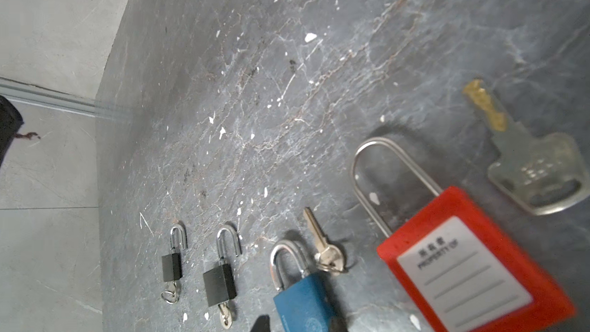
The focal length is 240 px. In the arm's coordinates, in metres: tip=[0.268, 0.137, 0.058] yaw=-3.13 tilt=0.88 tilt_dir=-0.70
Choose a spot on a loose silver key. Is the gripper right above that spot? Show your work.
Loose silver key: pixel (525, 155)
Where the gripper would land: (355, 294)
Offset right in the picture ~ 0.070 m
Offset up in the picture ~ 0.062 m
Picture right, in the arm's axes = (cos(yaw), sin(yaw)) = (cos(-3.13), sin(-3.13)) = (-1.000, -0.012)
Picture up, in the arm's axes = (-sin(yaw), cos(yaw)) = (0.012, -1.000)
Move = offset right * picture right + offset up * picture up = 0.070 * (-1.000, -0.012) + 0.062 * (0.012, -1.000) = (-0.069, -0.063) m
New position = tip + move = (0.268, 0.137) + (-0.069, -0.063) = (0.199, 0.074) m
Length of the move = sqrt((-0.069)**2 + (-0.063)**2) = 0.093 m
Lined up (within 0.02 m)? 0.093 >= 0.02, so no
